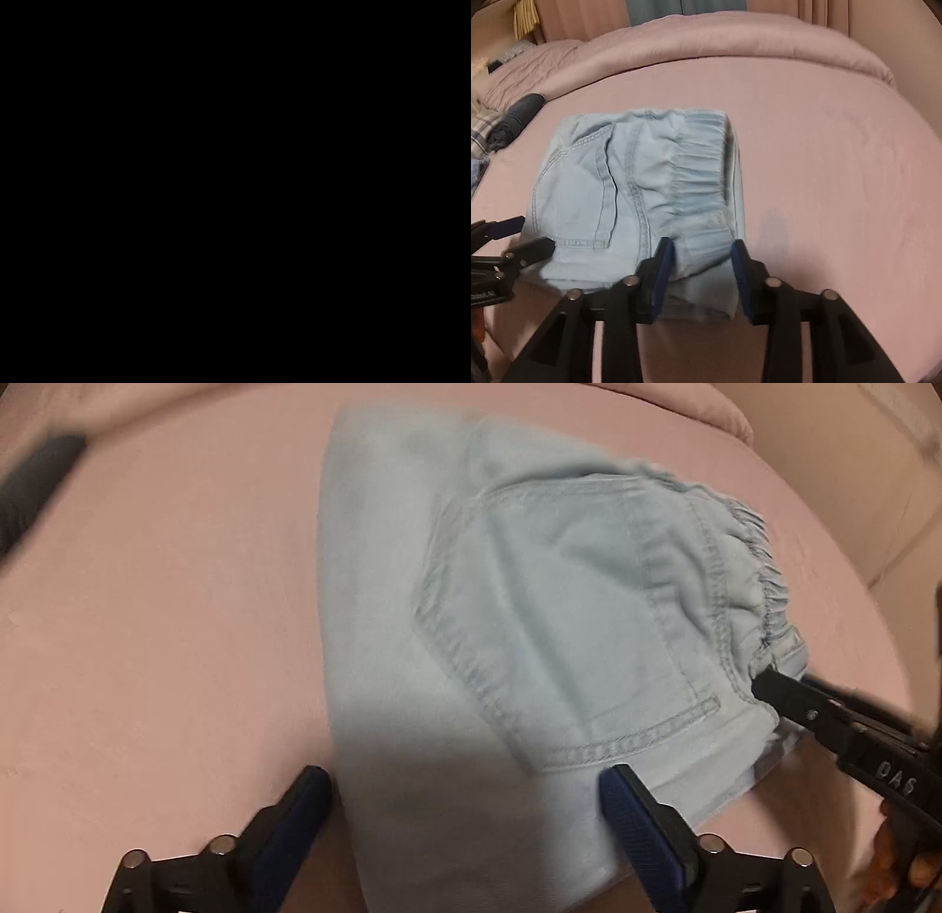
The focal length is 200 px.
Determine whether the spot at pixel column 858, row 226 or the pink bed at pixel column 829, row 153 is closer to the camera. Reply in plain English.
Answer:
The spot at pixel column 858, row 226, I think.
Determine whether the spot at pixel column 571, row 206 or the spot at pixel column 757, row 306 is closer to the camera. Reply in plain English.
Answer:
The spot at pixel column 757, row 306, I think.
Determine whether the spot at pixel column 820, row 276 or the gathered elastic waistband at pixel column 699, row 167 is closer to the camera. Reply in plain English.
Answer:
The spot at pixel column 820, row 276, I think.
Determine whether the spot at pixel column 805, row 125 or the spot at pixel column 705, row 345 is closer to the camera. Reply in plain English.
Answer:
The spot at pixel column 705, row 345, I think.
Depth to the spot at pixel column 541, row 142, please. Report lengths in cm. Reply in plain English.
Answer:
Roughly 27.6 cm.
